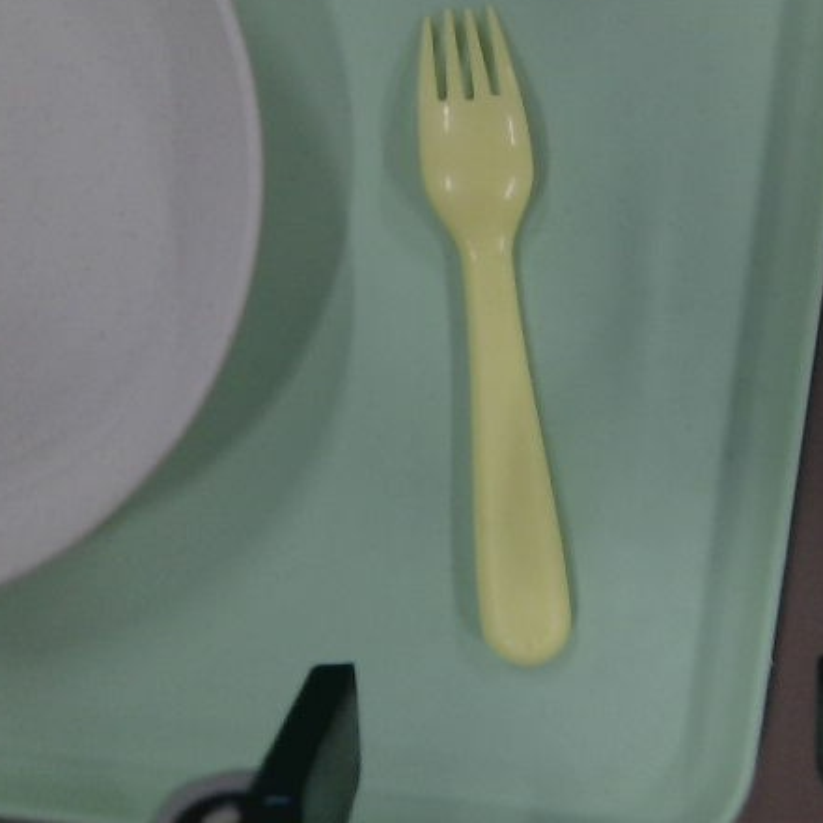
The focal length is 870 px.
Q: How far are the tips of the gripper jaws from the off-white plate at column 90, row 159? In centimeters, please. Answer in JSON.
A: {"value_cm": 16.8}
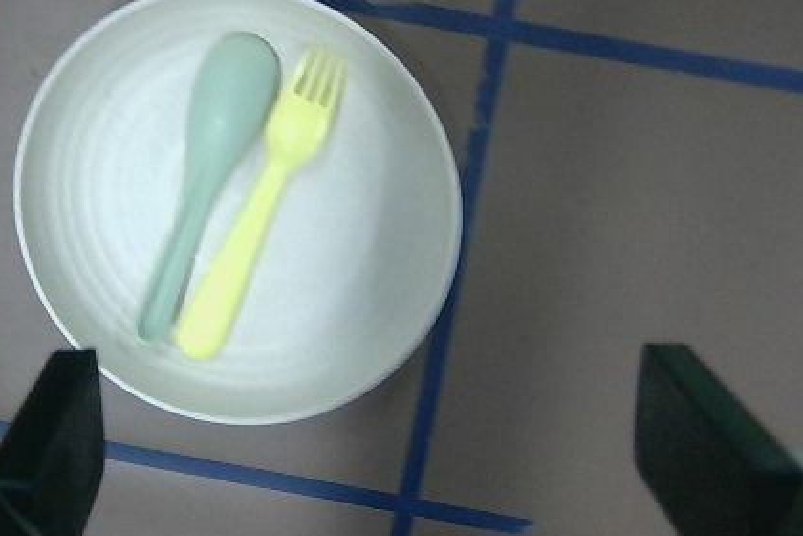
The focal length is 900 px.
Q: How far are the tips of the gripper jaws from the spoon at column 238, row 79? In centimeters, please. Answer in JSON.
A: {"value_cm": 24.7}
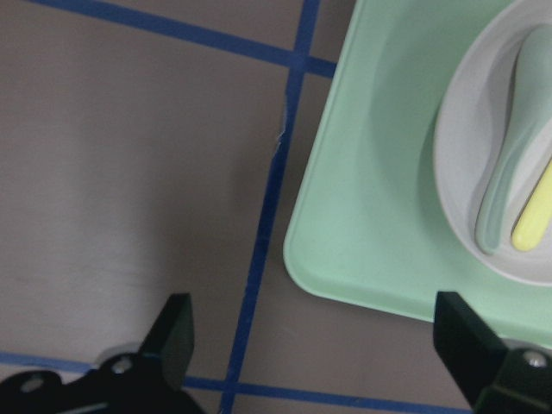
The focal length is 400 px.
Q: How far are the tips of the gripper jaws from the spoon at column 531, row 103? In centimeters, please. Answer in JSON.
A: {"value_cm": 18.8}
